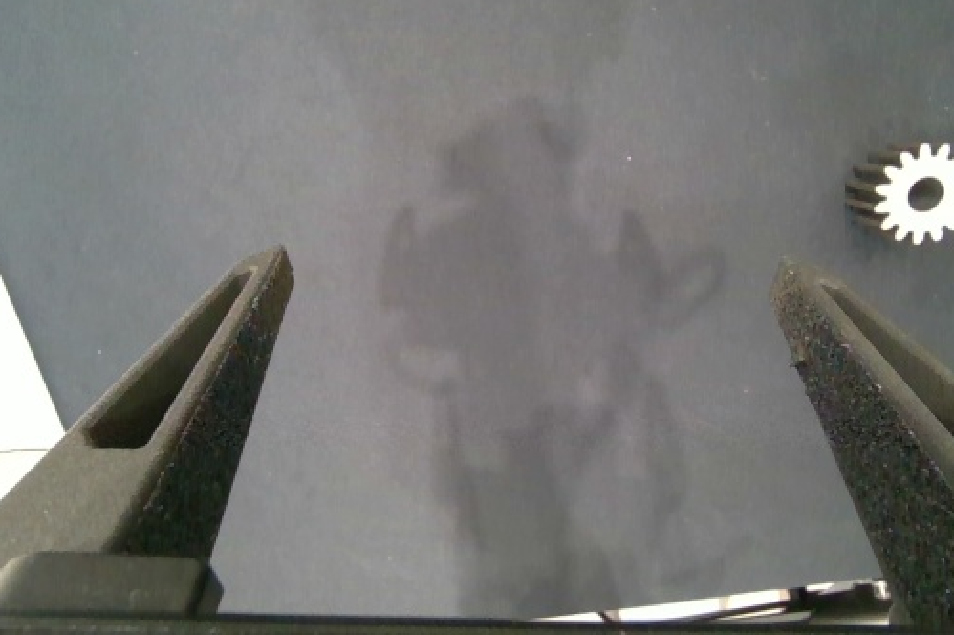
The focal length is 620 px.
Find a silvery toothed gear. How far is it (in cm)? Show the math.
Position in the image: (910, 188)
Edge pixels: (911, 146), (911, 241)
Size in pixels = 241 - 146 = 95 px
Physical size ~ 4.1 cm
Distance = focal length * physical size / size in pixels = 620 * 4.1 / 95 = 26.8 cm
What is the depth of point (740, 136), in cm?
28.4
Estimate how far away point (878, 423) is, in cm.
9.0
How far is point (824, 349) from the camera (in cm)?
10.6
